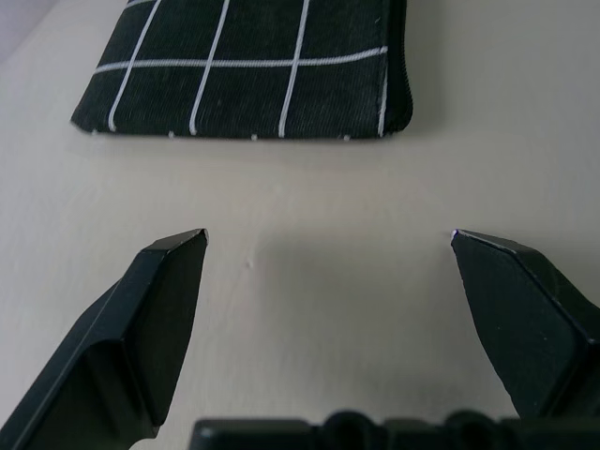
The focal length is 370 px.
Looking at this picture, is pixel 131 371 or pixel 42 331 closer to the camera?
pixel 131 371

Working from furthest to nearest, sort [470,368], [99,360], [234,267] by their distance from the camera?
[234,267]
[470,368]
[99,360]

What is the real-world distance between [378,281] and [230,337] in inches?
1.80

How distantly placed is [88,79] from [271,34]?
0.084 m

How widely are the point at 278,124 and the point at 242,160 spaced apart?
0.73 inches

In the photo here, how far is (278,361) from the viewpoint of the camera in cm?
10.3

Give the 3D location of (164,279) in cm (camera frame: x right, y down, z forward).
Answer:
(-2.6, 1.1, 7.1)

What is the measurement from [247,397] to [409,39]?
136 mm

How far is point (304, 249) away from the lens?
4.49 inches

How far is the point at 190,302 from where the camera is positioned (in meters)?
0.093

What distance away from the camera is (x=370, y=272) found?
0.351 feet

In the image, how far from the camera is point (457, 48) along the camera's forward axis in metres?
0.132

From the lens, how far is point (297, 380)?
0.329ft

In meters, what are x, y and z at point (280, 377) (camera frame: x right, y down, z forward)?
(-0.005, 0.042, 0.101)

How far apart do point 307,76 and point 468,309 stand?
0.294 feet

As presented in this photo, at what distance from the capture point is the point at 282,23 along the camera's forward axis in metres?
0.136

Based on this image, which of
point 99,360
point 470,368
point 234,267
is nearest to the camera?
point 99,360

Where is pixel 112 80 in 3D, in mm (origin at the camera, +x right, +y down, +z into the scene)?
(-74, -57, 144)

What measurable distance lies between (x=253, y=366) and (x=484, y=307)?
0.204 feet

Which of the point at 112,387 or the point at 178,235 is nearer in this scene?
the point at 112,387

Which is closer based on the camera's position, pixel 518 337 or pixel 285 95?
pixel 518 337

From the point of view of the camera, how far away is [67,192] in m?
0.138

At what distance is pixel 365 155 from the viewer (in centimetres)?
12.2
